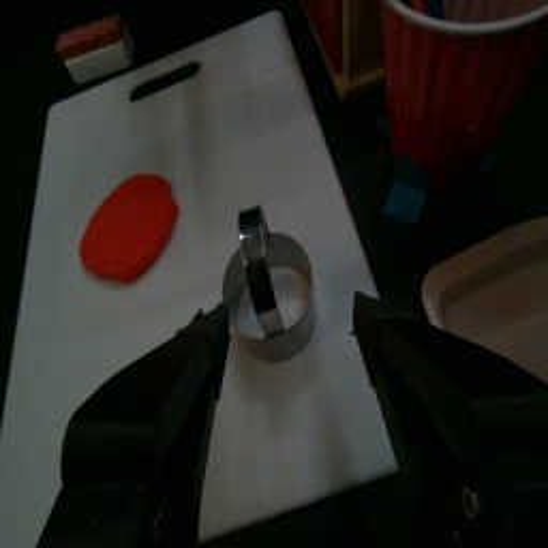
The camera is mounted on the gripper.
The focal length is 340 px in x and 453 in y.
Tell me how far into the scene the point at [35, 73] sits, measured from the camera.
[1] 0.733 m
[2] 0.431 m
[2]
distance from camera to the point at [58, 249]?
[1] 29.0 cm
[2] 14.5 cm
[1]
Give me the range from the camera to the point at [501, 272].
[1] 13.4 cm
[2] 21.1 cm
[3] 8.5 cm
[2]
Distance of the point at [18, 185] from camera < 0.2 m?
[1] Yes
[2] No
[2]
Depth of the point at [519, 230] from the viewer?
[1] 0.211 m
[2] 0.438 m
[1]
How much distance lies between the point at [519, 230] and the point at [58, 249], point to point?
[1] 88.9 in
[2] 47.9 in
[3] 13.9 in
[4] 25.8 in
[3]
